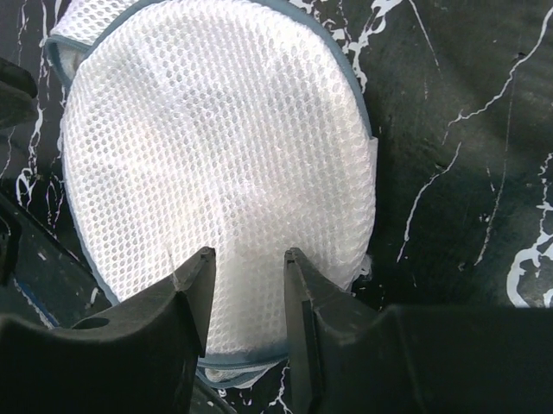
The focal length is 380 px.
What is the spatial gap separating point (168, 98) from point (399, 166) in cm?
10.5

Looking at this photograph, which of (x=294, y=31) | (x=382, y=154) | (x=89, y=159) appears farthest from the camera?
(x=89, y=159)

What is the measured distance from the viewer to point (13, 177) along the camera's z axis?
321mm

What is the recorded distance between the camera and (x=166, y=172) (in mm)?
175

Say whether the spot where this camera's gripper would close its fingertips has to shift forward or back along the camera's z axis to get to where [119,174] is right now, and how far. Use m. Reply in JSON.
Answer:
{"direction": "forward", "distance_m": 0.032}

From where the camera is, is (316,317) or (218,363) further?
(218,363)

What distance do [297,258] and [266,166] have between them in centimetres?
4.4

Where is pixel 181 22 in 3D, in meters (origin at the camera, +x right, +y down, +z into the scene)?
(-0.039, -0.075, 0.152)

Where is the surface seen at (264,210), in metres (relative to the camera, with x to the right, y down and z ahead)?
(-0.005, 0.001, 0.154)

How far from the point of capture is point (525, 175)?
0.137 meters

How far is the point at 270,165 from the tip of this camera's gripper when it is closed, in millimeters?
37

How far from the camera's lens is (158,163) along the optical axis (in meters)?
0.175

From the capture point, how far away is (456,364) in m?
0.031

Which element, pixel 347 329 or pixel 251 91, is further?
pixel 251 91

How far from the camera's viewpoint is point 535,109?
0.438 ft

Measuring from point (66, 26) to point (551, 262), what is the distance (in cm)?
22.7

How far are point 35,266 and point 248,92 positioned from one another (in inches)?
11.06

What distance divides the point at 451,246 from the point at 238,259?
8.6 centimetres

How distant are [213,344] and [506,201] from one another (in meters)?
0.127

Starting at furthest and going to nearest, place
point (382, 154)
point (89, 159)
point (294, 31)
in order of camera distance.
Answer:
point (89, 159) → point (382, 154) → point (294, 31)

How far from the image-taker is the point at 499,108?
0.139 meters

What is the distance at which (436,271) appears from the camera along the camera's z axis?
0.154 meters

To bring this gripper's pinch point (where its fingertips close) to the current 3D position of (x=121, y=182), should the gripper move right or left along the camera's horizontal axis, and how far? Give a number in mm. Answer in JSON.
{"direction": "left", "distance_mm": 64}

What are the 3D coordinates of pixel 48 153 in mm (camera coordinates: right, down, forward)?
(-180, -43, 289)

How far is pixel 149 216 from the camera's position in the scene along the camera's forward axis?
180 millimetres

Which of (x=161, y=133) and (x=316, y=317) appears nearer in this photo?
(x=316, y=317)

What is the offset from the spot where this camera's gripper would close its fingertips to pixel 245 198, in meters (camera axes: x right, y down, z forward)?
(-0.001, -0.023, 0.009)
